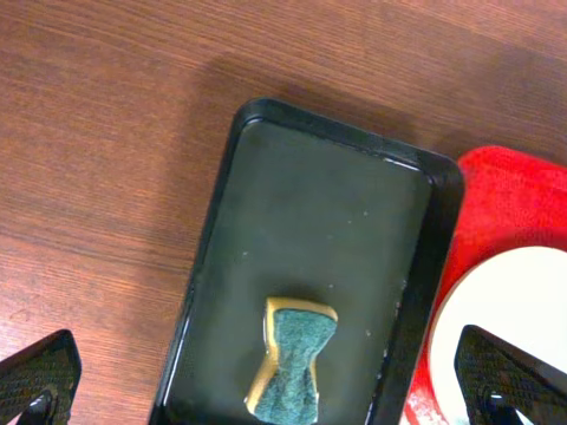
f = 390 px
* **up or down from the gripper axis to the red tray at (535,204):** Down.
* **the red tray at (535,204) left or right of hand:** Right.
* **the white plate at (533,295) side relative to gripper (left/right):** Right.
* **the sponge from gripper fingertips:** 204 millimeters.
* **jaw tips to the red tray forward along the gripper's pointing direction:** 249 millimeters.
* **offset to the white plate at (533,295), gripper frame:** Right 242 millimeters / down 150 millimeters / forward 211 millimeters.
